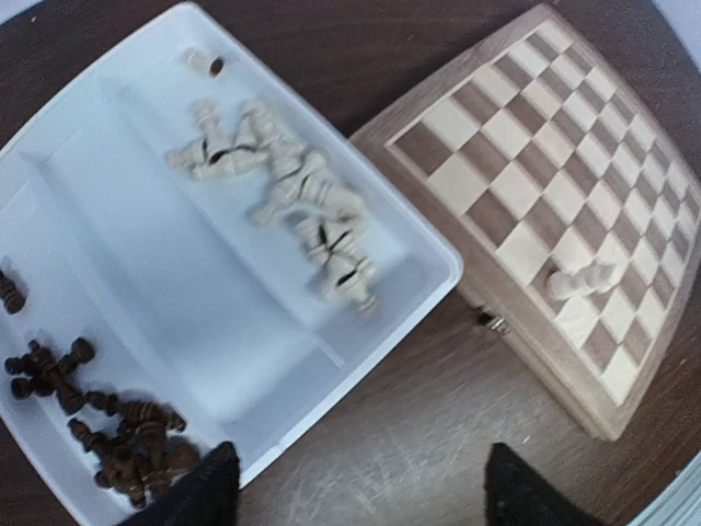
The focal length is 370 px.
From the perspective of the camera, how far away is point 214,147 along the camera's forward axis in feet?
0.678

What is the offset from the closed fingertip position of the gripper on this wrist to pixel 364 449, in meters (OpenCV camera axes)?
(0.001, 0.055, 0.117)

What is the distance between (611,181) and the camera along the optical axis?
24.3cm

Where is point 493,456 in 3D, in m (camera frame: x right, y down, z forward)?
(0.037, 0.051, 0.090)

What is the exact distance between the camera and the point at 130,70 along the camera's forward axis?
20.6cm

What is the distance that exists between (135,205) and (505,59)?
0.961 feet

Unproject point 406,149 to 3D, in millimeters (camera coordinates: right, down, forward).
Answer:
(29, -77, 218)

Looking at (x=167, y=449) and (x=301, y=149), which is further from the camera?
(x=301, y=149)

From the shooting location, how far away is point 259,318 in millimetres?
210

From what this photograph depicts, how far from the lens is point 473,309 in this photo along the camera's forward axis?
0.770 ft

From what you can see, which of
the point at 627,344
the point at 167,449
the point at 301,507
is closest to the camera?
the point at 167,449

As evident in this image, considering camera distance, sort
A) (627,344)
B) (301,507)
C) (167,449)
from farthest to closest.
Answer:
(627,344) > (301,507) > (167,449)

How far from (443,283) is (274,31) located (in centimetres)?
23.5

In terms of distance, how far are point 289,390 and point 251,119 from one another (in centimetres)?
16.8

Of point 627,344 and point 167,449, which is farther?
point 627,344

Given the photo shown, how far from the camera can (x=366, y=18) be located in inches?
10.30

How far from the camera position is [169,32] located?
0.666ft

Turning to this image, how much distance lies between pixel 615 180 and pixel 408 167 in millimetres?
180

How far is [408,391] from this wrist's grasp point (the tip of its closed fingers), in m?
0.132

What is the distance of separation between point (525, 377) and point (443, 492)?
9.7cm

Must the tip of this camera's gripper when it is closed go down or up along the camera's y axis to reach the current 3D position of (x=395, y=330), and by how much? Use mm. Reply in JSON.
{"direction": "up", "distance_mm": 25}

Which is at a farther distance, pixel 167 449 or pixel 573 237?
pixel 573 237

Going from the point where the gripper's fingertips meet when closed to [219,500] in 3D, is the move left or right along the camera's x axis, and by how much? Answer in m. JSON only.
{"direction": "left", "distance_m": 0.037}

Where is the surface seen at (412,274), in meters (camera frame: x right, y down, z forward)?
(0.032, 0.000, 0.227)

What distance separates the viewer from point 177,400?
0.636ft

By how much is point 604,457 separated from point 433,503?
0.155 metres

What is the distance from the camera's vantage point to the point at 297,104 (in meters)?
0.195
